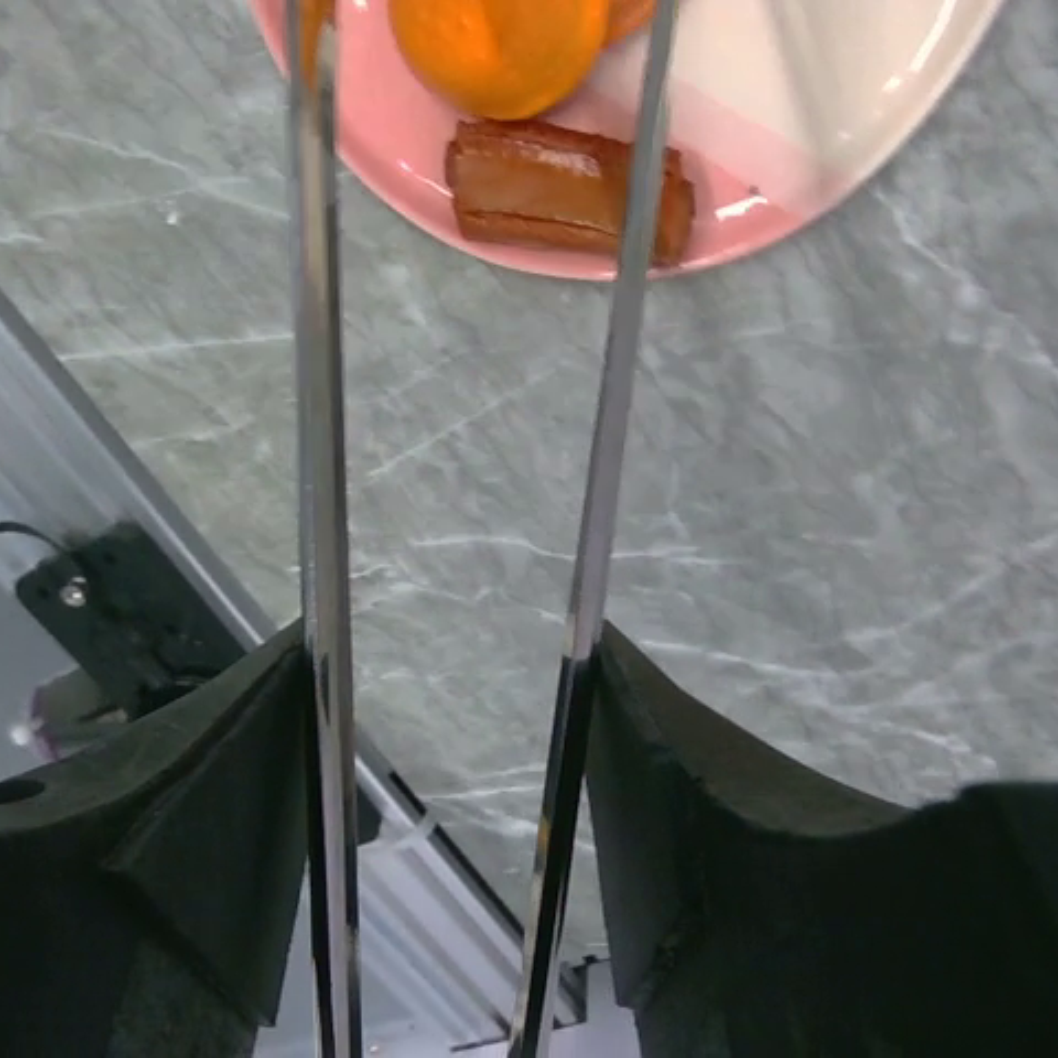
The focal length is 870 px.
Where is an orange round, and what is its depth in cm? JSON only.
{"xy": [503, 60], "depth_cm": 22.0}
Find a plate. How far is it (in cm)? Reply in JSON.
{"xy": [792, 93], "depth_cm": 24.5}
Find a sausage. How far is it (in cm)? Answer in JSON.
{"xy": [543, 186], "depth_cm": 25.3}
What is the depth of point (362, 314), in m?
0.301
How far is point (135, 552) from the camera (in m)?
0.359
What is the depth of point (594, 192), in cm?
25.1
